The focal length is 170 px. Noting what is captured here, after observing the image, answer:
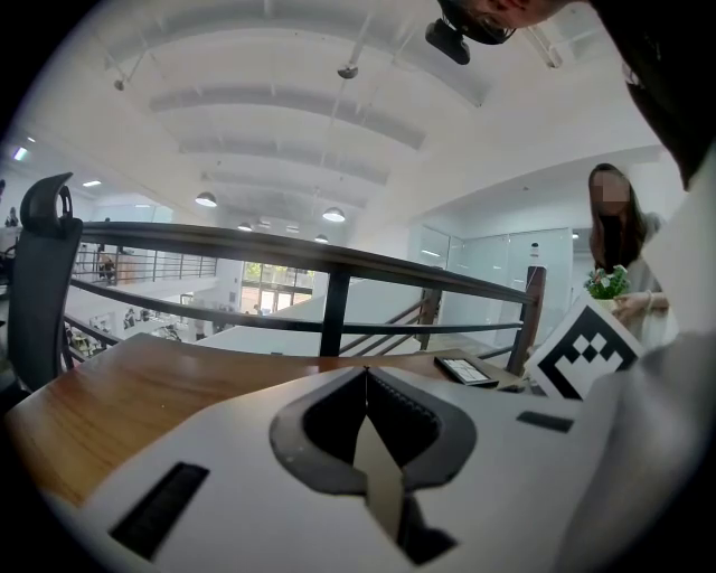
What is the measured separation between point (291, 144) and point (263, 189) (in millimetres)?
2025

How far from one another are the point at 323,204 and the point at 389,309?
4552 millimetres

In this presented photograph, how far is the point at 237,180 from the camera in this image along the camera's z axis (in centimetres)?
387.4

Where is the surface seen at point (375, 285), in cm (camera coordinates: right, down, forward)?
(18.3, 1.5, 212.7)

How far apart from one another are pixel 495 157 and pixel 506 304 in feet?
8.887

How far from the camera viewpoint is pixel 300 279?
7115 mm

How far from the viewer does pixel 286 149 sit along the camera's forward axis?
314.9 centimetres

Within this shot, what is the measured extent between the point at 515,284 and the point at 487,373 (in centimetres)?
352.2

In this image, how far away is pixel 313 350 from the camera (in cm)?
195.7

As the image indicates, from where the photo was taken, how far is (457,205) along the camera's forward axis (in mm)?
2150

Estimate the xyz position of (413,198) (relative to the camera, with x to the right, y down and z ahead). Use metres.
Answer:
(0.990, -1.631, 2.917)

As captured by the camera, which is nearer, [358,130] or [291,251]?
[291,251]

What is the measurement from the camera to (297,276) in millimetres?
7053

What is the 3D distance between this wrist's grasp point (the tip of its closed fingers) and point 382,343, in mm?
2233

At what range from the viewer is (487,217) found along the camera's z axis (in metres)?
2.877

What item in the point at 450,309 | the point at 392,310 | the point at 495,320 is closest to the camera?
the point at 392,310

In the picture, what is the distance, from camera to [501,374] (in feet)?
1.227

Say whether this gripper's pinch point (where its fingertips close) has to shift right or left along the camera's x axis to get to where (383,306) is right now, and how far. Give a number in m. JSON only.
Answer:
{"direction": "right", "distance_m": 0.284}

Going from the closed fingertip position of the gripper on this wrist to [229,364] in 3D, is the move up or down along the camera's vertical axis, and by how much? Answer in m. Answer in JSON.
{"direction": "down", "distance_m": 0.110}

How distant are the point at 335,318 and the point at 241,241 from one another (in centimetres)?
32.8

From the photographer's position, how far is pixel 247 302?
21.173ft

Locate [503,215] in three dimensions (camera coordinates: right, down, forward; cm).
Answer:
(267.3, -129.9, 246.9)

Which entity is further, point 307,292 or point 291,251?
point 307,292

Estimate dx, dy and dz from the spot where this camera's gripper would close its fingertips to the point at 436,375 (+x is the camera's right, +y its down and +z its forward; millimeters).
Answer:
(183, 175, 265)

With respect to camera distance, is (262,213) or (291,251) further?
(262,213)

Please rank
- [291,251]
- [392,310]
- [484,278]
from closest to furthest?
[291,251] → [392,310] → [484,278]

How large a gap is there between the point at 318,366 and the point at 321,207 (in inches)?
236.32
